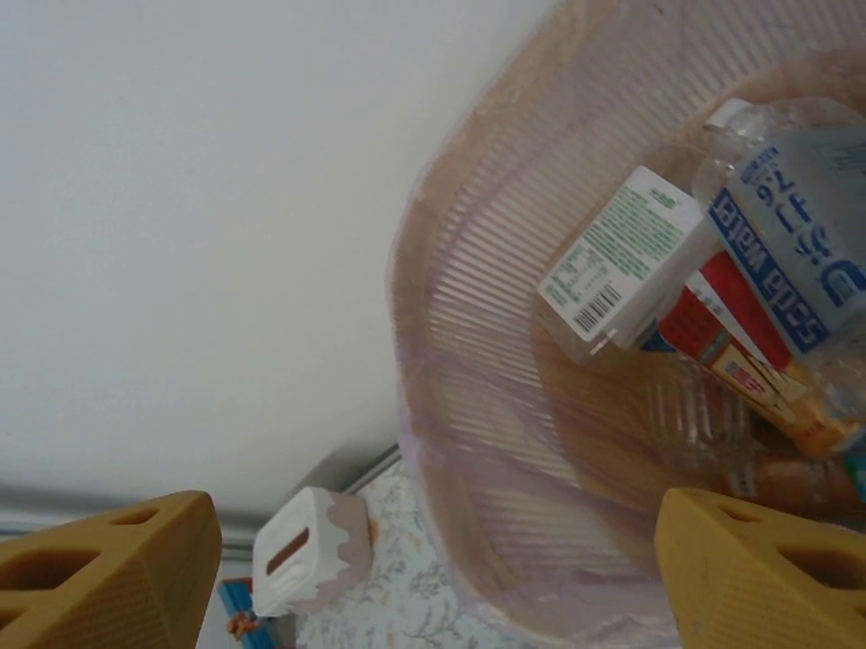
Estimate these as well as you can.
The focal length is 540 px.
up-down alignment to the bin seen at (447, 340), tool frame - Down by 0.063 m.
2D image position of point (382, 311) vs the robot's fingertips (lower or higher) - Higher.
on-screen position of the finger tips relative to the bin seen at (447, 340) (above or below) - Below.
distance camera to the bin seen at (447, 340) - 0.287 m.
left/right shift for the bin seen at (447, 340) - Right by 0.006 m.
